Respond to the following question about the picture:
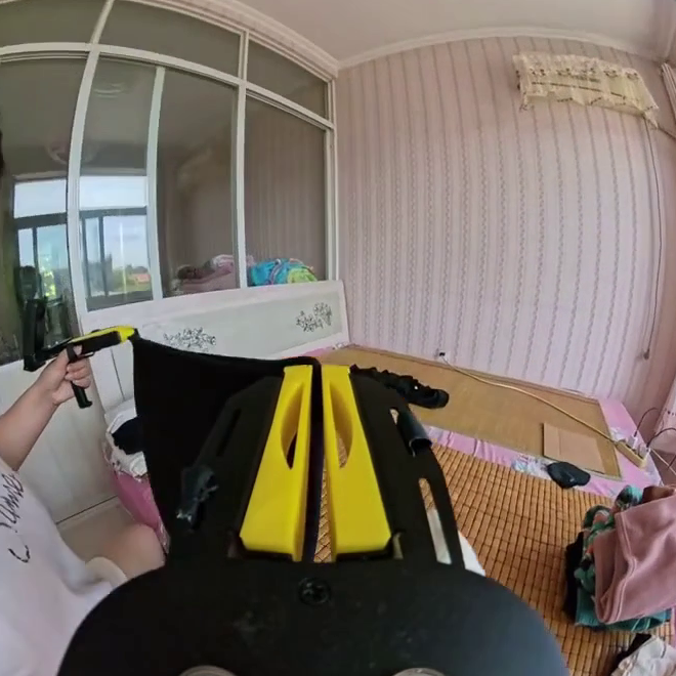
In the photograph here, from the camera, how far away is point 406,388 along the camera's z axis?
1584mm

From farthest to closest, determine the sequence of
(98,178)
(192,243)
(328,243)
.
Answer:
1. (328,243)
2. (192,243)
3. (98,178)

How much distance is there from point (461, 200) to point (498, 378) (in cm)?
128.1

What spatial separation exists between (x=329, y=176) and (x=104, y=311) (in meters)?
2.074

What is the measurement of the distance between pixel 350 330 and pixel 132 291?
1741 millimetres

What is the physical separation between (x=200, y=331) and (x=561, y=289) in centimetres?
222.2

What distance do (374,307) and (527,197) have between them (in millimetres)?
1442

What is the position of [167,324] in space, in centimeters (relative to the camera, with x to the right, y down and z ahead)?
(-82.8, -8.2, 125.2)

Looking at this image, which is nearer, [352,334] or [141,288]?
[141,288]

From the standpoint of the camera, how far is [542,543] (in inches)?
23.66

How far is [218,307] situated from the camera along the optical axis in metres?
1.495

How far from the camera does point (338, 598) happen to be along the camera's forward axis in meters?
0.039

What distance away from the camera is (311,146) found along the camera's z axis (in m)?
2.162

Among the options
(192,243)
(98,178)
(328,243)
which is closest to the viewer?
(98,178)

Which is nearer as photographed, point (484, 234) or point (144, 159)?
point (144, 159)

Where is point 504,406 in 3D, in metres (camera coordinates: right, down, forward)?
(0.961, 0.368, 1.471)

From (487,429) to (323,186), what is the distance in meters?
2.261

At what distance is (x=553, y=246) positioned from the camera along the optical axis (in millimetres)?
1550

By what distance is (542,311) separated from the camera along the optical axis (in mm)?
1677

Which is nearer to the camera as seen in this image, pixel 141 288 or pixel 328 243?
pixel 141 288

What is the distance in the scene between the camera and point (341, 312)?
243.9 centimetres

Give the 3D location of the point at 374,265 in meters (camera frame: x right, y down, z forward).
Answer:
(0.301, -0.593, 2.329)

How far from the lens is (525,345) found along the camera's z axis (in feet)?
5.838
